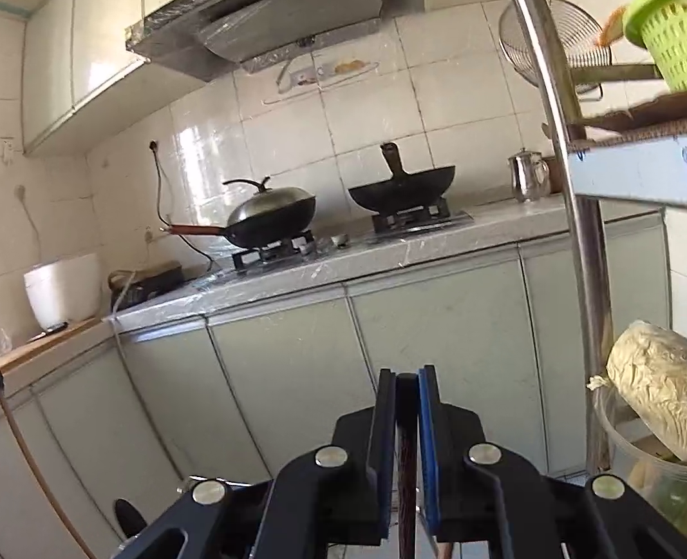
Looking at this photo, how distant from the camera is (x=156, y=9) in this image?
87.9cm

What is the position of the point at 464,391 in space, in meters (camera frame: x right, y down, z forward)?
(0.281, 0.266, 0.886)

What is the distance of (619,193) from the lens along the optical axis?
0.762 ft

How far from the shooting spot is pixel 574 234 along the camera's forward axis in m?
0.347

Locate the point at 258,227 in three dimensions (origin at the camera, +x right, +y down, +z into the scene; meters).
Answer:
(-0.250, -0.150, 1.137)

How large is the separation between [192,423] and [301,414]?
372 mm

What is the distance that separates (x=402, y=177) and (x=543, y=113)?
0.688 meters

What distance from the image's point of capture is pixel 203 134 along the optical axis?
147.6cm

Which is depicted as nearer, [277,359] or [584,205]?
[584,205]

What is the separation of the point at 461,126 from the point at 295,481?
1390 millimetres

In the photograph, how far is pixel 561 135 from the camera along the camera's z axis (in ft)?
1.058

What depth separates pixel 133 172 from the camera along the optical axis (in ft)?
5.195

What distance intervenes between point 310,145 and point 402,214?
1.666 feet

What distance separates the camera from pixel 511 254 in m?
0.793

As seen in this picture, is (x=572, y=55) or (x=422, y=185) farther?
(x=422, y=185)

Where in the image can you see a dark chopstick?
[407, 552]

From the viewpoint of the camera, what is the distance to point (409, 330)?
0.880 meters
